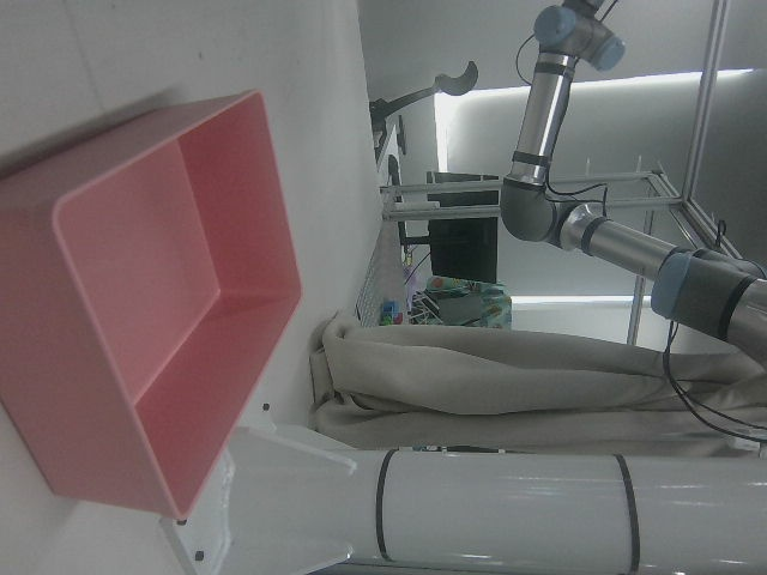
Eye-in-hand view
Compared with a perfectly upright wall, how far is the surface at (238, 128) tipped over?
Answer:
around 0°
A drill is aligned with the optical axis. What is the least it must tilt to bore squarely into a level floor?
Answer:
around 80°
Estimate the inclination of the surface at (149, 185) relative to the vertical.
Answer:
around 89°
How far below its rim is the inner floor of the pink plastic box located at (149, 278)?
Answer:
around 3.9 inches
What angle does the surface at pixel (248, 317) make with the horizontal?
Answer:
around 88°
